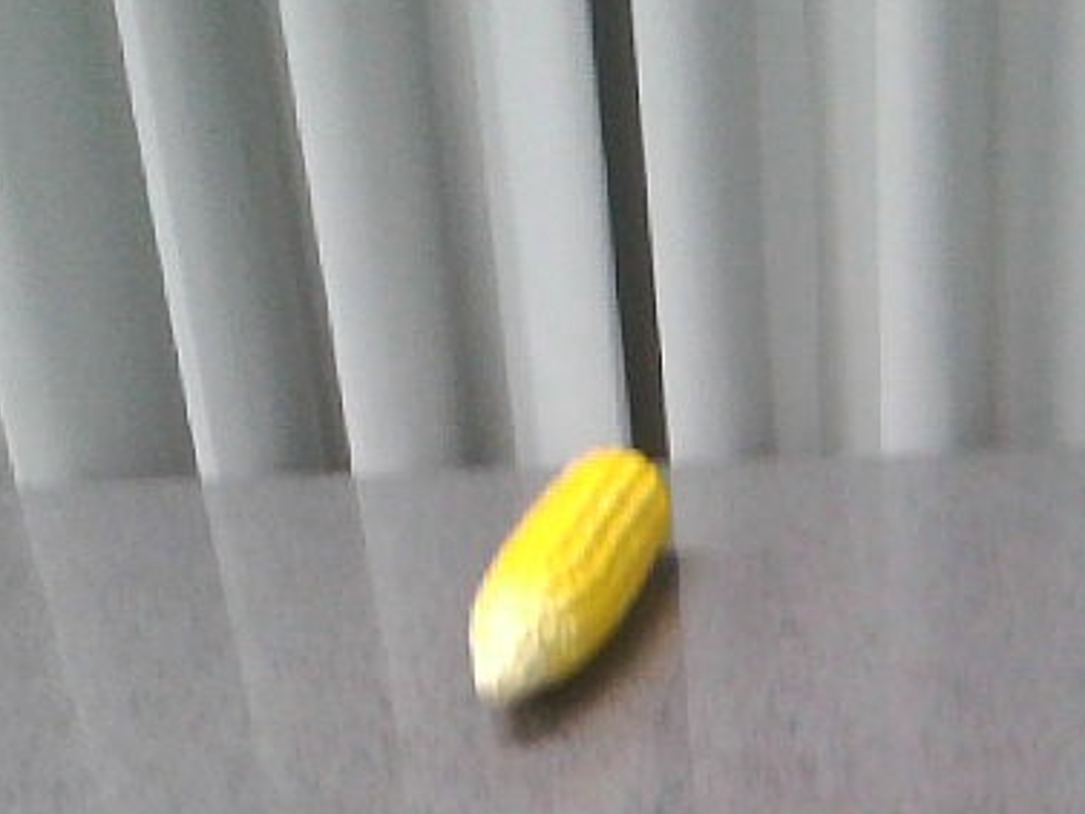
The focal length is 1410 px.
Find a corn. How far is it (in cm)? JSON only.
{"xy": [565, 576], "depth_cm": 45.7}
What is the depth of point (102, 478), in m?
0.79
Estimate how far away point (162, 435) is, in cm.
79.1
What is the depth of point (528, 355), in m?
0.75
